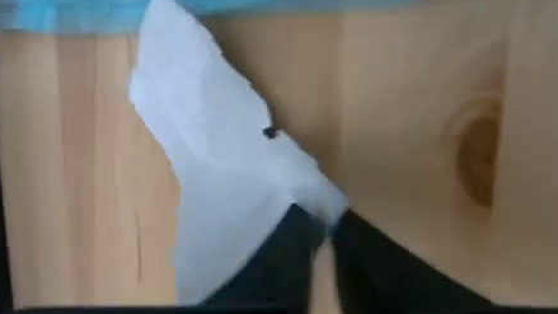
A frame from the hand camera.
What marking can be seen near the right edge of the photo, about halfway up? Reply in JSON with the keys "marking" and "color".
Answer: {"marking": "wood knot", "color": "brown"}
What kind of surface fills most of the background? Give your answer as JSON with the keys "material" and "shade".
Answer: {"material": "wood", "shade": "light"}
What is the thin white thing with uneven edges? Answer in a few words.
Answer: A torn piece of paper or tissue
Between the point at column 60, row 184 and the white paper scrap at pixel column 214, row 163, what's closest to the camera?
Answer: the white paper scrap at pixel column 214, row 163
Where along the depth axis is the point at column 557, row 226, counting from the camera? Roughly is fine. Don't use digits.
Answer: one hundred three millimetres
